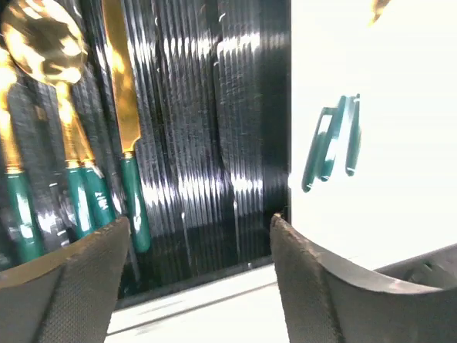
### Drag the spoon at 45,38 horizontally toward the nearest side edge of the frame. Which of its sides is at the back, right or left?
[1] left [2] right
2

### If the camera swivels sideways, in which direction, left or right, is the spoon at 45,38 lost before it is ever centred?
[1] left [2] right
2

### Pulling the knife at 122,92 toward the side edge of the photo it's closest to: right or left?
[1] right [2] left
2

